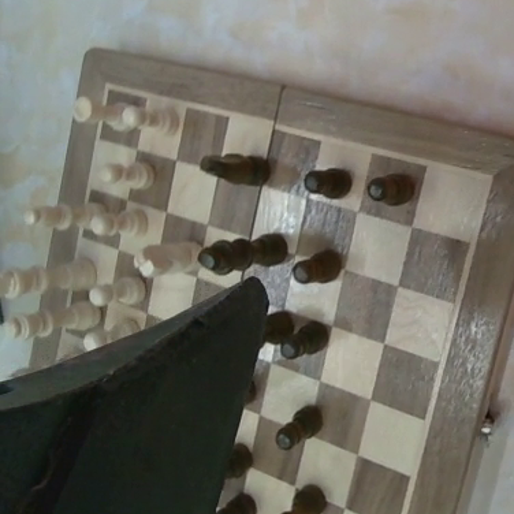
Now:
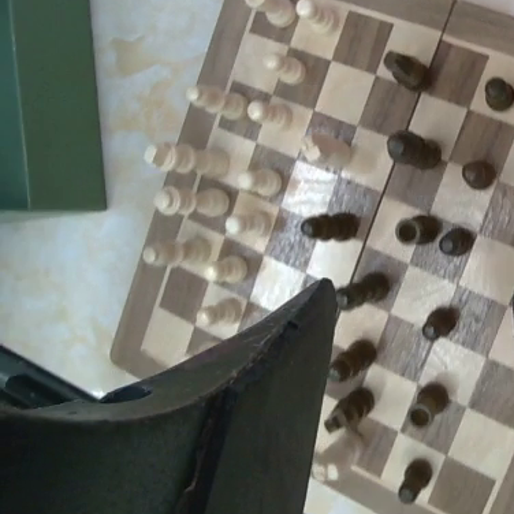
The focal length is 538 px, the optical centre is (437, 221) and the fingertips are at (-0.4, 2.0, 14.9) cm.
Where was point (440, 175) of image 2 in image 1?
[289, 269]
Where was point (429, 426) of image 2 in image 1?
out of view
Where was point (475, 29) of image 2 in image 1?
[304, 115]
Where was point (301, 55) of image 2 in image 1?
[149, 157]
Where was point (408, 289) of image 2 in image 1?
[273, 388]
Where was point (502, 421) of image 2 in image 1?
out of view
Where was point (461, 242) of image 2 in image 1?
[316, 337]
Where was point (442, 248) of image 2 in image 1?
[299, 344]
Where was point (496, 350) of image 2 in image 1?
[366, 446]
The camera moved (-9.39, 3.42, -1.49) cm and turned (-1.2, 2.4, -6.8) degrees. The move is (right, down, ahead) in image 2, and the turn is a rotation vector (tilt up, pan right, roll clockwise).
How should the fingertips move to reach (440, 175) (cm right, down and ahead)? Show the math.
Match in image 1: (289, 269)
Lens distortion: small
With the camera's turn undone = (289, 269) rotated by (1.2, -2.4, 6.8) degrees = (261, 239)
Disparity in x = 261 - 440 = -179 px
Pixels from centre = 261 - 437 = -176 px
Depth = (focal length × move right - pixels from centre × move ahead) / disparity = (538 × (-9.39) - (-176) × (-1.49)) / (-179) = (-5051.82 - 262.24) / (-179) = -5314.06 / (-179) = 29.7 cm
Right of the camera = (x - centre x) × depth / focal length = (440 - 437) × 29.7 / 538 = 0.2 cm
Down from the camera = (y - centre y) × depth / focal length = (175 - 221) × 29.7 / 538 = -2.5 cm
From the fingertips = (right, down, depth) - fingertips = (0.2, -2.5, 29.7) - (-0.4, 2.0, 14.9) = (0.6, -4.5, 14.8) cm
Is that point where the fingertips would close? no
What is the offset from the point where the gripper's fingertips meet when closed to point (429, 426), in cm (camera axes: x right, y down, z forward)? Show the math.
Match in image 1: out of view, so can't triangulate
Estimated depth ≈ 29.9 cm
Right of the camera = (x - centre x) × depth / focal length = (429 - 437) × 29.9 / 538 = -0.4 cm
Down from the camera = (y - centre y) × depth / focal length = (426 - 221) × 29.9 / 538 = 11.4 cm
From the fingertips = (right, down, depth) - fingertips = (-0.4, 11.4, 29.9) - (-0.4, 2.0, 14.9) = (0.0, 9.4, 15.0) cm
Is that point where the fingertips would close? no
